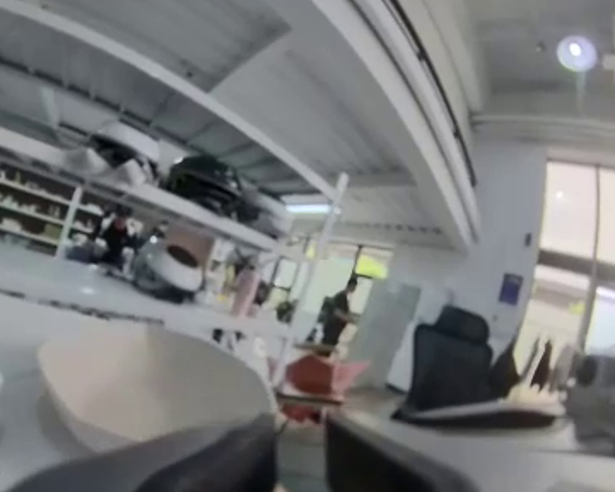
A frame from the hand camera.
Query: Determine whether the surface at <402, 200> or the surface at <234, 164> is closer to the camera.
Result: surface at <234, 164>
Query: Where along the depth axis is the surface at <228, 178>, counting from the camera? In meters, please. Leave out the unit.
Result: 1.04
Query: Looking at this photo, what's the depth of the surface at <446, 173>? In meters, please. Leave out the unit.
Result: 2.48
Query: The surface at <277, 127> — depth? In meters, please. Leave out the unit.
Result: 2.79
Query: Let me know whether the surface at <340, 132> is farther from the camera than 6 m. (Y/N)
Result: N
